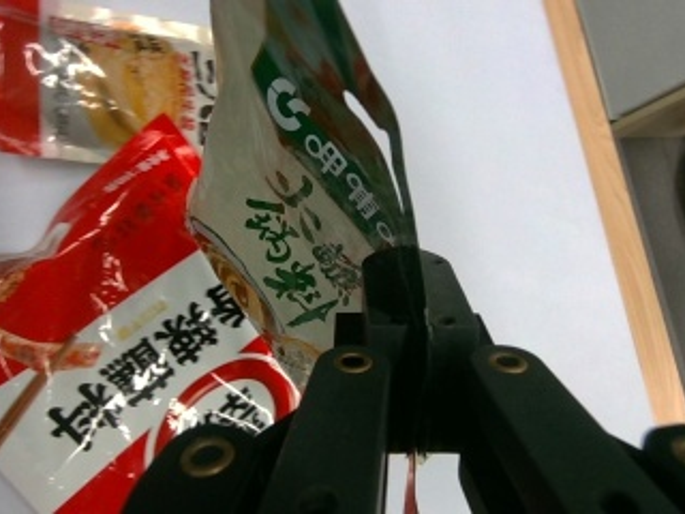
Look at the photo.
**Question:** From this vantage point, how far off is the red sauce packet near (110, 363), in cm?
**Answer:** 22.0 centimeters.

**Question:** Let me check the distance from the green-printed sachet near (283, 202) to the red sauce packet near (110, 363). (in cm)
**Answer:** 14.3 centimeters.

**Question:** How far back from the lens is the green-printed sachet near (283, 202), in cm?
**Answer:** 13.1 centimeters.

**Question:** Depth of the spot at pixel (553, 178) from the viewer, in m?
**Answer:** 0.397 meters.

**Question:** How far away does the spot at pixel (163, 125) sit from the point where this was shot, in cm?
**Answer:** 24.6 centimeters.

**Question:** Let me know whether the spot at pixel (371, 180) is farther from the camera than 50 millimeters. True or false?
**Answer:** True.

